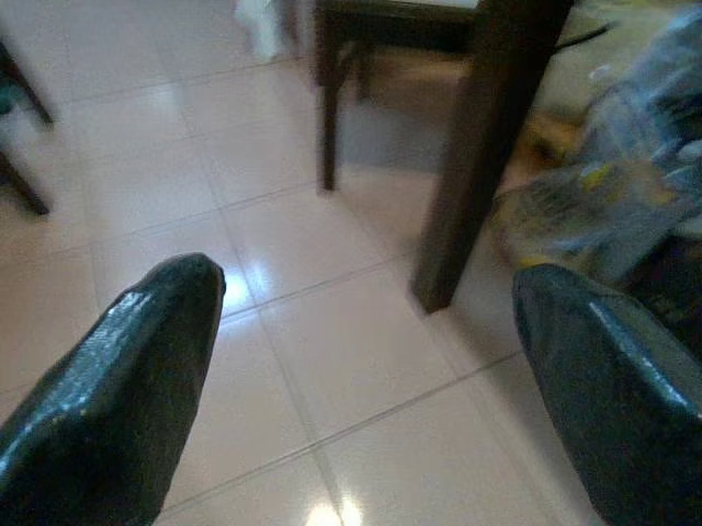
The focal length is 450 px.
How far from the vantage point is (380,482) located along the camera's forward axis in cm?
68.6

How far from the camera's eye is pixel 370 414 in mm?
748

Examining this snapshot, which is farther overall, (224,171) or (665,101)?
(224,171)

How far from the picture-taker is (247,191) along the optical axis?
103.7cm

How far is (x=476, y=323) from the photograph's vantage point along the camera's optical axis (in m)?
0.853

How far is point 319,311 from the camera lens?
856 mm

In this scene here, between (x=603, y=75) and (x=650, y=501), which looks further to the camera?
(x=603, y=75)

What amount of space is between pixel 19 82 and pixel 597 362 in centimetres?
136.9

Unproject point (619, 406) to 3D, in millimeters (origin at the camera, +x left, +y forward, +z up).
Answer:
(-39, 65, -22)

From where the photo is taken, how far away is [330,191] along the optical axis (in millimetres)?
1046

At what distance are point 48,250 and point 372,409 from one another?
732mm

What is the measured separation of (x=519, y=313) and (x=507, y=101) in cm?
44.7

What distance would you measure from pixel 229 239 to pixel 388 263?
13.42 inches

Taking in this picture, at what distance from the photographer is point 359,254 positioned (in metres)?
0.936

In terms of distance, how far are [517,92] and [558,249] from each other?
0.458 m

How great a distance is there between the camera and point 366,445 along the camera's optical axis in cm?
71.8

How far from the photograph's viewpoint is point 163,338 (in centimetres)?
7.0

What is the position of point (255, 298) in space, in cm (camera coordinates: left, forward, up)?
(19.2, 86.7, -8.4)

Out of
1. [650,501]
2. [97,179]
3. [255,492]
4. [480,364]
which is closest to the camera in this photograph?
[650,501]

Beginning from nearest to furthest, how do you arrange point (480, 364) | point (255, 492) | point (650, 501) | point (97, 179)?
point (650, 501) → point (255, 492) → point (480, 364) → point (97, 179)

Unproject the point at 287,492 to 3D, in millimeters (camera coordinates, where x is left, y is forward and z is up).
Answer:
(100, 675, -361)

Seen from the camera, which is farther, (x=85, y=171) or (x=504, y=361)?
(x=85, y=171)

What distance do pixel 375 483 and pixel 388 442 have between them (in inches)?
2.59
